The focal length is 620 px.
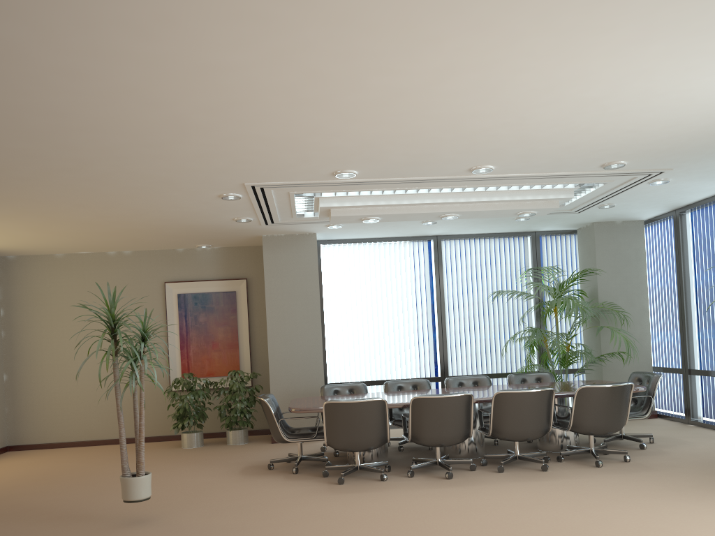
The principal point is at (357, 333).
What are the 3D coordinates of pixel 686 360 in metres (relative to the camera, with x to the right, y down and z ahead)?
(4.62, 0.38, 8.66)

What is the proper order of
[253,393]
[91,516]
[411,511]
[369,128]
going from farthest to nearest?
[253,393] > [91,516] > [411,511] > [369,128]

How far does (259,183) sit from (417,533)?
3.62 m

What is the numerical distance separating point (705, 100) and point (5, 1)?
444 cm

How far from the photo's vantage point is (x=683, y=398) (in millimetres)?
9028

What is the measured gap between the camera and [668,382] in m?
9.31

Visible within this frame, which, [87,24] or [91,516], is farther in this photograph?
[91,516]

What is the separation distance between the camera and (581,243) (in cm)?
985

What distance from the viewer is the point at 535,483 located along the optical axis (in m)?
5.81

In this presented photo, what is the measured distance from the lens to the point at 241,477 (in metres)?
6.75

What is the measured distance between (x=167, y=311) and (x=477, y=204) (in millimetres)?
5228

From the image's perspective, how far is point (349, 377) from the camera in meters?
9.87

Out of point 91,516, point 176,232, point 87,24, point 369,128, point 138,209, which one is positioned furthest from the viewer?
point 176,232

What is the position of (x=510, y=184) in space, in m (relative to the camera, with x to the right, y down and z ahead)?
(1.66, -1.62, 6.70)

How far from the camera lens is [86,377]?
9.67 meters

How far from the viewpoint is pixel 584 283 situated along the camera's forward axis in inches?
387

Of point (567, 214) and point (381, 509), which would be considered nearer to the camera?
point (381, 509)

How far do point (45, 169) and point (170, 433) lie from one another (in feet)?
17.7

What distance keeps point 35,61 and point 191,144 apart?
1.55 meters

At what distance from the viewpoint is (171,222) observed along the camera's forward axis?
7730 mm

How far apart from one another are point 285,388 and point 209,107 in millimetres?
5402

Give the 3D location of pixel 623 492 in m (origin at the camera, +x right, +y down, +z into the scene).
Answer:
(2.30, 1.37, 5.32)

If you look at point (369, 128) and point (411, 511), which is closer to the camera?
point (369, 128)
